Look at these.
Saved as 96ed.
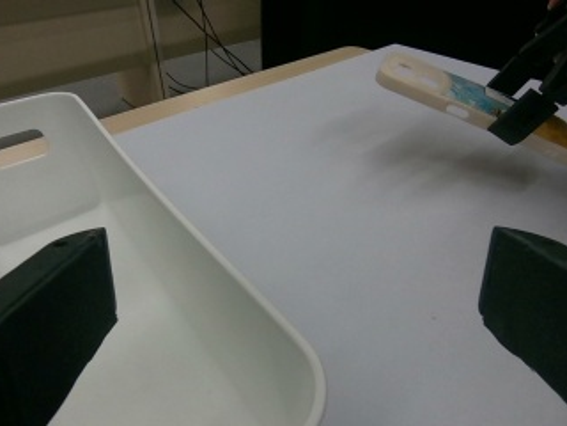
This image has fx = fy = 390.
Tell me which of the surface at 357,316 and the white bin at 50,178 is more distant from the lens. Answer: The white bin at 50,178.
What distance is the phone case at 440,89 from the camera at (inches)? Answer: 12.4 in.
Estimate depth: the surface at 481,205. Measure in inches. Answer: 12.9 in.
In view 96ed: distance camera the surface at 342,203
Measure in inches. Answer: 12.8 in.
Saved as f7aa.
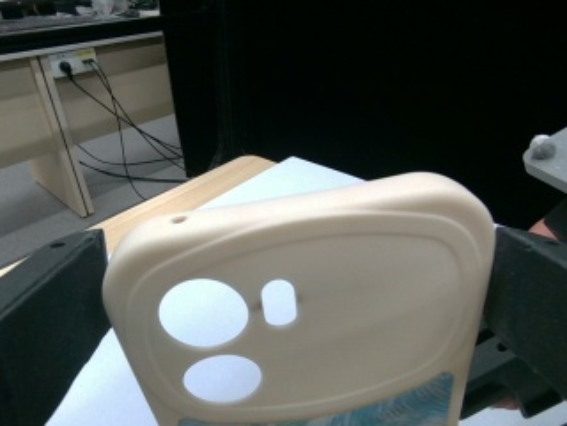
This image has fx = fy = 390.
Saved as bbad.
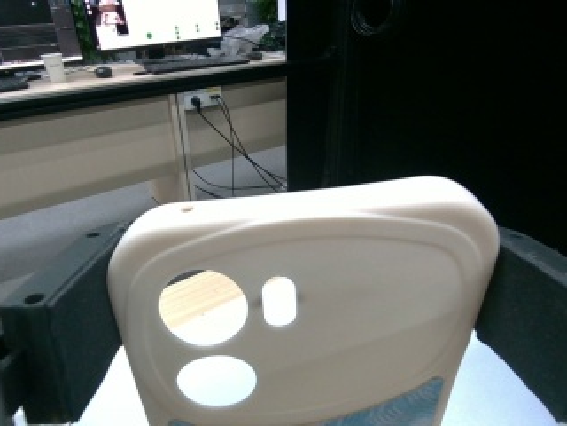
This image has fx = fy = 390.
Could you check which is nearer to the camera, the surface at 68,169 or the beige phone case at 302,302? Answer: The beige phone case at 302,302.
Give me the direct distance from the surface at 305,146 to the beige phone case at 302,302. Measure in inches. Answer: 56.4 in.
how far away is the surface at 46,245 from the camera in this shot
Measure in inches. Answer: 70.3 in.
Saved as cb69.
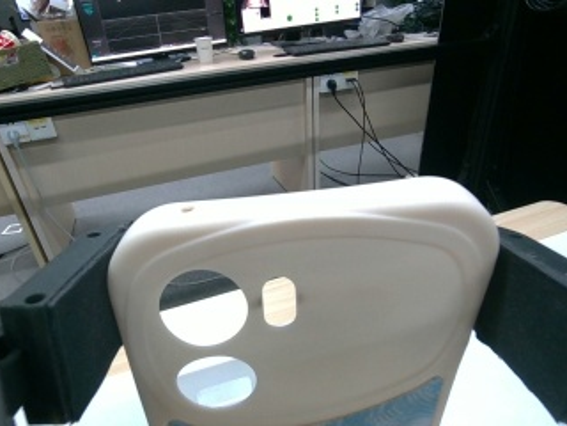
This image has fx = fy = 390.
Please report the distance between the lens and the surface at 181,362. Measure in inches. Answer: 3.3 in.
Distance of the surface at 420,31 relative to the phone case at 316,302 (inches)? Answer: 77.1 in.
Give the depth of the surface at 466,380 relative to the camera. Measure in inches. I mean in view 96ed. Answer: 8.1 in.
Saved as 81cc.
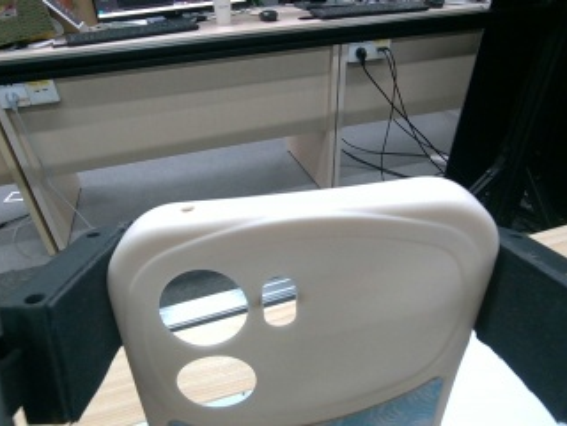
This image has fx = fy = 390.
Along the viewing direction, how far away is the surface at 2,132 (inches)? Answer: 47.6 in.
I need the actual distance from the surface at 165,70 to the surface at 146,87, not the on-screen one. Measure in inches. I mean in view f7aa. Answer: 4.7 in.
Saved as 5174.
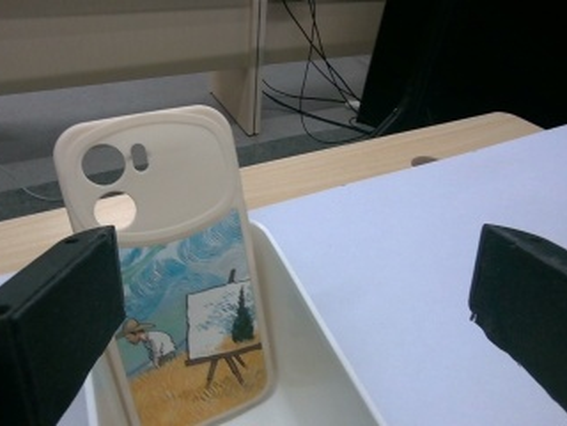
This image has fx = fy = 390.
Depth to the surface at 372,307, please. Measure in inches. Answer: 11.6 in.
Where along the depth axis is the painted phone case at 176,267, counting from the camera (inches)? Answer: 7.4 in.
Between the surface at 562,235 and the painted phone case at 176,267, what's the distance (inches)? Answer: 14.7 in.
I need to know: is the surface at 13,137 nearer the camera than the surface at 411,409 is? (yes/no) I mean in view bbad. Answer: No.
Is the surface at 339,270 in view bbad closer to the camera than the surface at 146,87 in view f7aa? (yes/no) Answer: Yes.
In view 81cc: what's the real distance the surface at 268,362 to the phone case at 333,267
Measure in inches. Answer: 1.1 in.
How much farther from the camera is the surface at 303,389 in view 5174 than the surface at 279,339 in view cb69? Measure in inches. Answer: 4.6 in.
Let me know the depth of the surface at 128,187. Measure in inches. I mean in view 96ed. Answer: 8.4 in.
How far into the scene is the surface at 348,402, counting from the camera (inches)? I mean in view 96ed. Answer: 7.7 in.
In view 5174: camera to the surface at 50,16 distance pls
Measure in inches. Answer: 46.1 in.
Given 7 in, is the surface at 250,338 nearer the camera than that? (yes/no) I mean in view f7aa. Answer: Yes.
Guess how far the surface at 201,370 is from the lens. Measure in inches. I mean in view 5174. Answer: 8.0 in.
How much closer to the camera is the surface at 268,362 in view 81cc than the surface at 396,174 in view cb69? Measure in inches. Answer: 82.6 in.
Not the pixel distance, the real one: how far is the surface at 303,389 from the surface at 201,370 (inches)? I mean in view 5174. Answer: 2.2 in.
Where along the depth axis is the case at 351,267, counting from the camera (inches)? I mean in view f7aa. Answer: 3.0 in.
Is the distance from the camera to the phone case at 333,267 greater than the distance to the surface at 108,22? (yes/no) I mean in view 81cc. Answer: No.
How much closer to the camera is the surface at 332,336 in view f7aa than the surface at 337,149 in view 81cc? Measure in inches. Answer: 62.1 in.
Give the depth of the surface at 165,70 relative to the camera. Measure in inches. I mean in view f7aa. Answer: 64.7 in.
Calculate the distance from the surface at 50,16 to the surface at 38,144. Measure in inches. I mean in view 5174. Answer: 26.2 in.
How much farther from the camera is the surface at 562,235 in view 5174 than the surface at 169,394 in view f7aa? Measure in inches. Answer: 11.6 in.
